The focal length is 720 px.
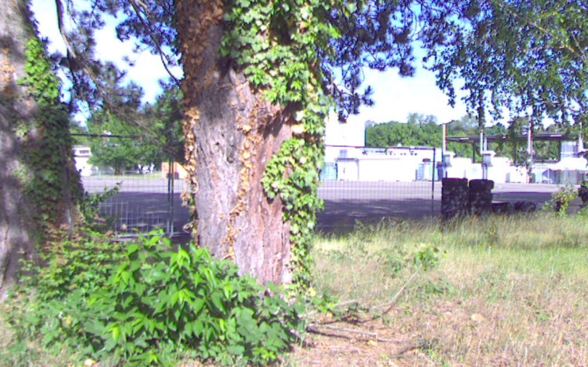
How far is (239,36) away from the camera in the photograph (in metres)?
4.60

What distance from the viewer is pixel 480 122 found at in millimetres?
13784

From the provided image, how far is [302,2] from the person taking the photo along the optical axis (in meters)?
4.65

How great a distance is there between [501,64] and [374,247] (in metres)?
4.81

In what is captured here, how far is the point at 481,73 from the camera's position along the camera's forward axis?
1380 centimetres

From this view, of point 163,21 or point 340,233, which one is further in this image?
point 340,233

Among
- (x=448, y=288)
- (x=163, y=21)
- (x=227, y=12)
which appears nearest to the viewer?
(x=227, y=12)

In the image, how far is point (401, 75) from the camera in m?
12.8

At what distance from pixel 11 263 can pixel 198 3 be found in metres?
2.59

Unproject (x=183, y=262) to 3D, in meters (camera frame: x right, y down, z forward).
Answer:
(-0.67, 0.46, 4.37)

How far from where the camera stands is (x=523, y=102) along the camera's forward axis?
1316 centimetres

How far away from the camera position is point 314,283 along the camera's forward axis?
674 cm

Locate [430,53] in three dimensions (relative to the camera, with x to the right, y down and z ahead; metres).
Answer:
(2.49, -2.28, 13.03)

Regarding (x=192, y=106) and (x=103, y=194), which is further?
(x=103, y=194)

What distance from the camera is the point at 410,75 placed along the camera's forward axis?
12705mm

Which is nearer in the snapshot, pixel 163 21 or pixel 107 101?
pixel 163 21

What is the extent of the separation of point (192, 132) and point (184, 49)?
23.2 inches

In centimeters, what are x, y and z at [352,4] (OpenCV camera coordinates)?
(39, -114, 476)

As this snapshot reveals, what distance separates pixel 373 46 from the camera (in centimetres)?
1211

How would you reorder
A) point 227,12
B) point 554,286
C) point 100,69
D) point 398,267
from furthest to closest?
point 100,69, point 398,267, point 554,286, point 227,12

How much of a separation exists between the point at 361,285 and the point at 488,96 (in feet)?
28.8

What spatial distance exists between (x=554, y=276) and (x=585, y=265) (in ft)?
1.39

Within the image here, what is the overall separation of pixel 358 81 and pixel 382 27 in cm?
160
